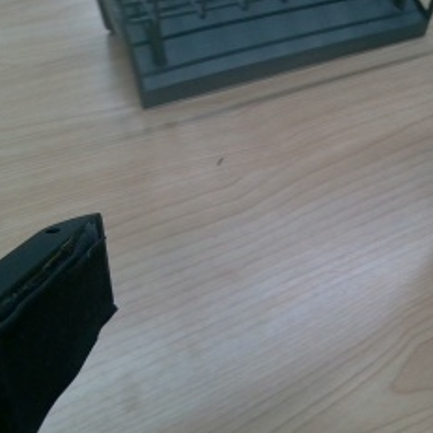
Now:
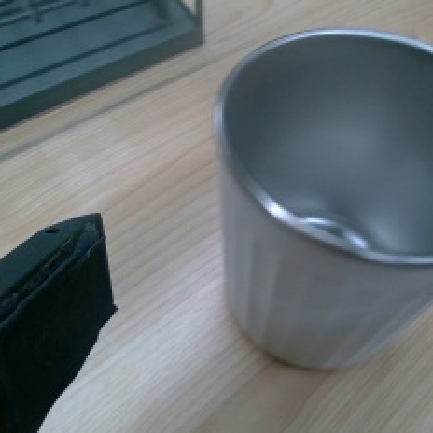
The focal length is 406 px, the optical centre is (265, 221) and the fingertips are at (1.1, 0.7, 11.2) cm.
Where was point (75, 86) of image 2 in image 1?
[320, 53]
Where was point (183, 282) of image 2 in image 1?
[419, 224]
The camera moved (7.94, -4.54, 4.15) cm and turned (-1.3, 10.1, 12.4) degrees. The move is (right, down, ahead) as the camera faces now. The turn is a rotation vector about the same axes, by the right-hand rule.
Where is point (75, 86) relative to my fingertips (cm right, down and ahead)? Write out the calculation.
Match in image 1: (320, 53)
Lens distortion: small
With the camera's turn undone = (320, 53) rotated by (1.3, -10.1, -12.4) degrees = (210, 42)
Shift in x = 210 - 75 = 135 px
Pixels from centre = 210 - 265 = -55 px
Depth = (focal length × move right - pixels from centre × move ahead) / shift = (406 × 7.94 - (-55) × 4.15) / 135 = (3223.64 - (-228.25)) / 135 = 3451.89 / 135 = 25.6 cm
Right of the camera = (x - centre x) × depth / focal length = (75 - 265) × 25.6 / 406 = -12.0 cm
Down from the camera = (y - centre y) × depth / focal length = (86 - 221) × 25.6 / 406 = -8.5 cm
From the fingertips = (right, down, depth) - fingertips = (-12.0, -8.5, 25.6) - (1.1, 0.7, 11.2) = (-13.1, -9.2, 14.4) cm
Between the fingers? no
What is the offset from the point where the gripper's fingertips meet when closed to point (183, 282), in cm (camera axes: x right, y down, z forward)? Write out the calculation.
Match in image 1: (419, 224)
Lens distortion: small
With the camera's turn undone = (419, 224) rotated by (1.3, -10.1, -12.4) degrees = (338, 191)
Shift in x = 338 - 183 = 155 px
Pixels from centre = 338 - 265 = 73 px
Depth = (focal length × move right - pixels from centre × move ahead) / shift = (406 × 7.94 - 73 × 4.15) / 155 = (3223.64 - 302.95) / 155 = 2920.69 / 155 = 18.8 cm
Right of the camera = (x - centre x) × depth / focal length = (183 - 265) × 18.8 / 406 = -3.8 cm
Down from the camera = (y - centre y) × depth / focal length = (282 - 221) × 18.8 / 406 = 2.8 cm
From the fingertips = (right, down, depth) - fingertips = (-3.8, 2.8, 18.8) - (1.1, 0.7, 11.2) = (-4.9, 2.1, 7.6) cm
Between the fingers? no
